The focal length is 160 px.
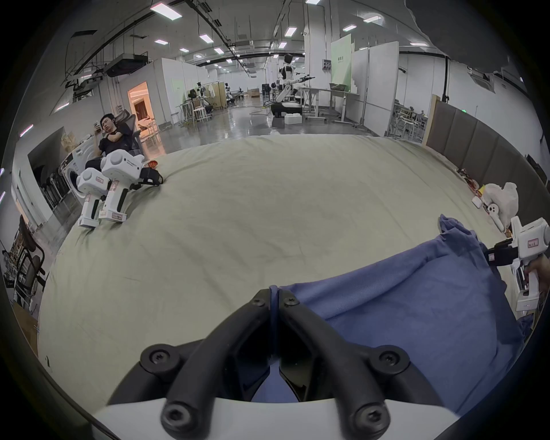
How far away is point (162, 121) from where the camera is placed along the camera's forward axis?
4.339m

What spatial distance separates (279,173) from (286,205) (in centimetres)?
13.4

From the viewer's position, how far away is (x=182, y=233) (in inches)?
10.80

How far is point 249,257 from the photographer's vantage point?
23.5 centimetres

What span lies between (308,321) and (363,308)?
14.1 cm

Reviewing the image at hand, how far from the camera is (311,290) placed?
164mm

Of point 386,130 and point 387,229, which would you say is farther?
point 386,130

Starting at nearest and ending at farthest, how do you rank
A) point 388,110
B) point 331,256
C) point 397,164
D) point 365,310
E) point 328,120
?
point 365,310 → point 331,256 → point 397,164 → point 388,110 → point 328,120

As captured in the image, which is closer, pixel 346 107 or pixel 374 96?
pixel 374 96

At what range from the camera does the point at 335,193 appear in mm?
339

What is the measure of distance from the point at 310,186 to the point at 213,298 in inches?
11.78

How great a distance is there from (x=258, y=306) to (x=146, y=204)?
452mm

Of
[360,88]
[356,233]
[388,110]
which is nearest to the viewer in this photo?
[356,233]

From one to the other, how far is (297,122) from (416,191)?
2.984 meters

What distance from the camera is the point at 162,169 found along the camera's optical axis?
51.1 cm

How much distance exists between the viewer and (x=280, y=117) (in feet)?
10.392

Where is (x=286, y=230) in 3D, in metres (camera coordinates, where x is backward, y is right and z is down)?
(-0.270, 0.019, 0.016)

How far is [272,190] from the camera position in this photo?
0.354m

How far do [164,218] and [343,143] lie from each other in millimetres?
681

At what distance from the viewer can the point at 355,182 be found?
370 mm

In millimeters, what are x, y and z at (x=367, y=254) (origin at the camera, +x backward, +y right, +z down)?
(-226, 144, 53)

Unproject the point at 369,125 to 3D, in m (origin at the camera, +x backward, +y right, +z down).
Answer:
(-2.403, 1.784, -1.791)

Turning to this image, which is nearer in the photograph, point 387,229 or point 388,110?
point 387,229
